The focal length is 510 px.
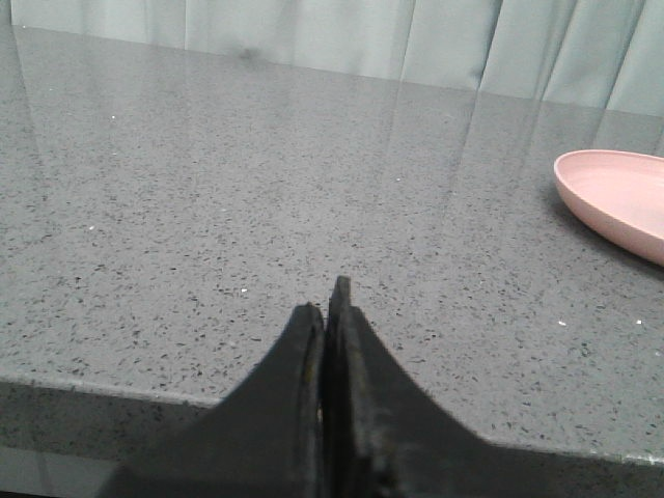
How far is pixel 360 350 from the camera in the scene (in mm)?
95

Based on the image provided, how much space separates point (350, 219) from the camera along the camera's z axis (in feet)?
1.083

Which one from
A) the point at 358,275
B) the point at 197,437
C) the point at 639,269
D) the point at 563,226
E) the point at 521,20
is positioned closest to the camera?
the point at 197,437

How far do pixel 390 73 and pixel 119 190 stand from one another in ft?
1.711

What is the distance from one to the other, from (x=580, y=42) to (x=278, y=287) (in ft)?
2.187

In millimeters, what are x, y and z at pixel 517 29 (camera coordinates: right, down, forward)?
(257, -273, 714)

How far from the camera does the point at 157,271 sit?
0.253 meters

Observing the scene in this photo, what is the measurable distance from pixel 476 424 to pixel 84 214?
0.773 ft

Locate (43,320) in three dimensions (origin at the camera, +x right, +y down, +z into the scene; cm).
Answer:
(-12.0, 3.9, 21.2)

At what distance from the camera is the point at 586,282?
29.4 cm

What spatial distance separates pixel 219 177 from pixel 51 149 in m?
0.125

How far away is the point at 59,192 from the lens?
0.314 meters

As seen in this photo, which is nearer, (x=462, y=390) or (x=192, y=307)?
(x=462, y=390)

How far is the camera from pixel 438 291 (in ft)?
0.877

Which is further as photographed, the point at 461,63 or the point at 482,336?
the point at 461,63

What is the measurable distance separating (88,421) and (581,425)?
0.603 feet

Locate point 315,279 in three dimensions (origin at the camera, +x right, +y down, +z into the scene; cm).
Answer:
(-0.9, 2.8, 26.4)

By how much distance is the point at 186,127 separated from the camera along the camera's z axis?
452mm

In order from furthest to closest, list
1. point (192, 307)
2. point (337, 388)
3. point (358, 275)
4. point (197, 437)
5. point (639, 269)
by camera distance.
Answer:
point (639, 269)
point (358, 275)
point (192, 307)
point (337, 388)
point (197, 437)

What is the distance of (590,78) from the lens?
74.7 centimetres

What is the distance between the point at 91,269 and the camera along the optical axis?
248 millimetres

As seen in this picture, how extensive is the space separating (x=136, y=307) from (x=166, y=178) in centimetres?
14.4

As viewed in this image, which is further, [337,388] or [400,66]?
[400,66]
